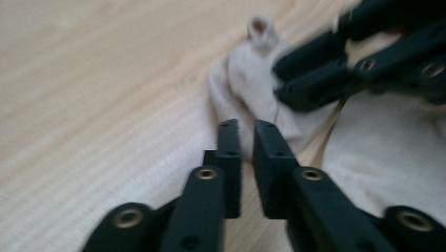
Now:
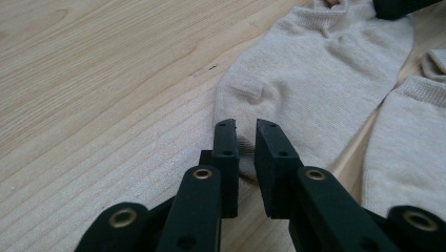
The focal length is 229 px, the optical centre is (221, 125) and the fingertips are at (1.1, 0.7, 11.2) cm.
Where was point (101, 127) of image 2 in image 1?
[89, 136]
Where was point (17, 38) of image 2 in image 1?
[7, 55]
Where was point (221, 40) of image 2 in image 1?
[200, 53]
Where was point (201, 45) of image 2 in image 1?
[182, 58]
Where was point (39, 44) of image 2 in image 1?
[28, 60]
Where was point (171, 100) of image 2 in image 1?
[155, 110]
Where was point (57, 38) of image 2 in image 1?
[45, 54]
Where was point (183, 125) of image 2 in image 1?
[166, 133]
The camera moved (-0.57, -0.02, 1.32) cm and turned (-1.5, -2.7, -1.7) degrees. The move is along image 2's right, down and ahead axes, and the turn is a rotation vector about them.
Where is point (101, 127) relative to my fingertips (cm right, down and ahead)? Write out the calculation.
Match in image 1: (89, 136)
Lens distortion: small
Without the rotation = (89, 136) rotated by (1.5, 2.7, 1.7) degrees = (103, 126)
Parallax in x = 103 - 101 = 2 px, too small to triangulate
Estimated depth ≈ 12.0 cm
Right of the camera = (x - centre x) × depth / focal length = (101 - 221) × 12.0 / 229 = -6.3 cm
Down from the camera = (y - centre y) × depth / focal length = (127 - 125) × 12.0 / 229 = 0.1 cm
From the fingertips = (right, down, depth) - fingertips = (-6.3, 0.1, 12.0) - (1.1, 0.7, 11.2) = (-7.4, -0.6, 0.8) cm
Between the fingers? no
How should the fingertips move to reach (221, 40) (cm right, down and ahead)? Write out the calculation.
Match in image 1: (200, 53)
Lens distortion: small
Without the rotation = (200, 53) rotated by (1.5, 2.7, 1.7) degrees = (213, 46)
Parallax in x = 213 - 221 = -8 px, too small to triangulate
Estimated depth ≈ 15.4 cm
Right of the camera = (x - centre x) × depth / focal length = (221 - 221) × 15.4 / 229 = 0.0 cm
Down from the camera = (y - centre y) × depth / focal length = (40 - 125) × 15.4 / 229 = -5.7 cm
From the fingertips = (right, down, depth) - fingertips = (0.0, -5.7, 15.4) - (1.1, 0.7, 11.2) = (-1.1, -6.4, 4.2) cm
Between the fingers? no
